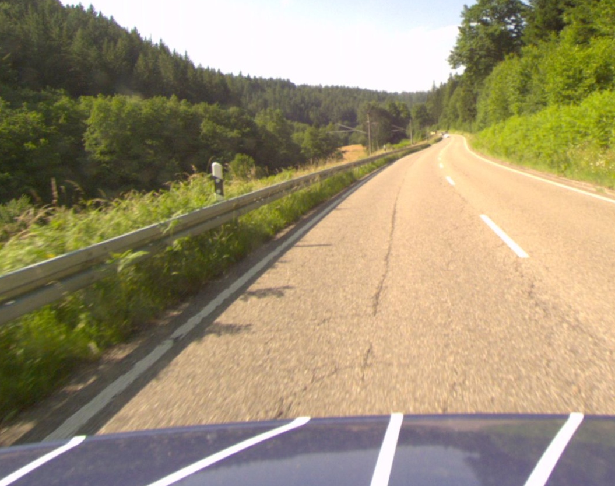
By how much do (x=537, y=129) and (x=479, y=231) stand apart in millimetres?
21273

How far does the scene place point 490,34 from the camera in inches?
2793

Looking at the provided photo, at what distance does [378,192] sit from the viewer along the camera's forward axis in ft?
56.9

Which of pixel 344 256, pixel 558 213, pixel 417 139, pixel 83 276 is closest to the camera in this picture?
pixel 83 276

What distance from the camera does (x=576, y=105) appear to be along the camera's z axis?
2279 centimetres

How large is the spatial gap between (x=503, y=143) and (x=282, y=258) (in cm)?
3257

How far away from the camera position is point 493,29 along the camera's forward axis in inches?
2778

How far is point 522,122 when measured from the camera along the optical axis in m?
32.7

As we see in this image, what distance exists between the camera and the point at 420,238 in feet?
29.8

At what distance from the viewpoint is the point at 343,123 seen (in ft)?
214

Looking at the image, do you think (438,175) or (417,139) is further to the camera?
(417,139)

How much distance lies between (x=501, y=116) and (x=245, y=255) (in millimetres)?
45457

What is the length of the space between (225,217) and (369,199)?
25.8ft

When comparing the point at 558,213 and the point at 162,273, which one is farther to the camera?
the point at 558,213

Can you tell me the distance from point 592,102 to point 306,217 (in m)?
16.3

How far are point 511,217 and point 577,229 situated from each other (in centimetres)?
174

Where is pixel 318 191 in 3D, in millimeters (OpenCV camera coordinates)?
(344, -1307, 13556)

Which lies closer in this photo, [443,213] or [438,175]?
[443,213]

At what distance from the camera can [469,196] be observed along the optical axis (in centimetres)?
1445

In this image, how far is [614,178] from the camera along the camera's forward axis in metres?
14.4

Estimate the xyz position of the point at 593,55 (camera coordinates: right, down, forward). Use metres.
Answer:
(14.29, -9.15, 23.47)

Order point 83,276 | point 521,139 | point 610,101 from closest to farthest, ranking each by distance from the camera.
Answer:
point 83,276 < point 610,101 < point 521,139

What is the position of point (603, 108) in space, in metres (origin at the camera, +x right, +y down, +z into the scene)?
(11.48, -5.04, 18.46)
